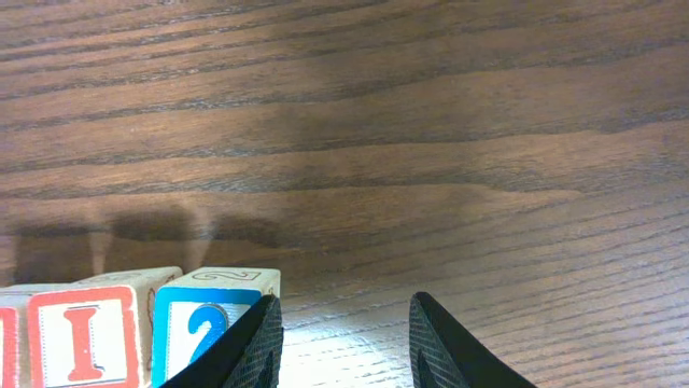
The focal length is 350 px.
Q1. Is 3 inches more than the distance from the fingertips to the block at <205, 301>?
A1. yes

